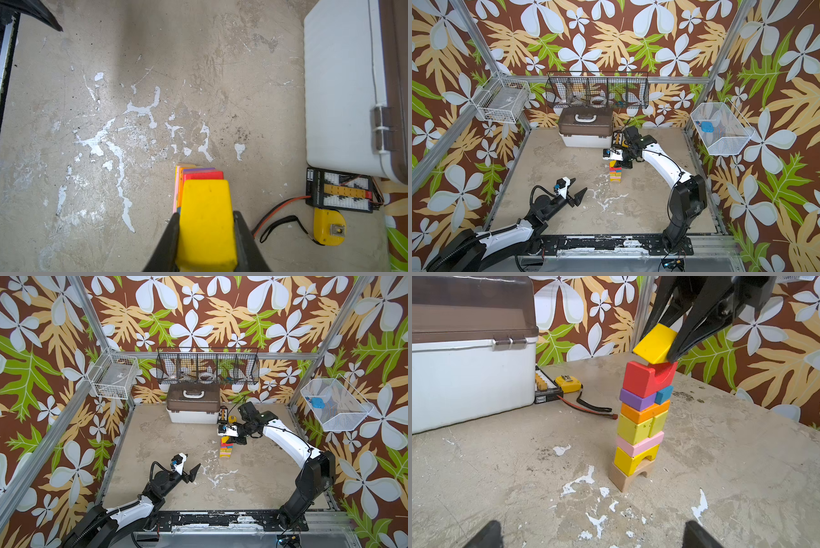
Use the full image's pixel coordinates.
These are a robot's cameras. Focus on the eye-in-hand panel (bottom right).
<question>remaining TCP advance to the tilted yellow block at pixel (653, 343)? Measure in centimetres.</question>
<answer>16</answer>
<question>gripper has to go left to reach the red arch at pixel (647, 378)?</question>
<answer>no</answer>
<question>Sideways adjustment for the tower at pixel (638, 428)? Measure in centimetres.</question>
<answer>6 right</answer>
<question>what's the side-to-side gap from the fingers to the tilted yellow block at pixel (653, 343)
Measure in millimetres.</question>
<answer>66 right</answer>
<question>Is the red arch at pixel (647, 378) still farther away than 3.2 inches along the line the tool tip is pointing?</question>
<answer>yes</answer>
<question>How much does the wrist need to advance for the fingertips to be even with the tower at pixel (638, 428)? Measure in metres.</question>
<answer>0.15</answer>
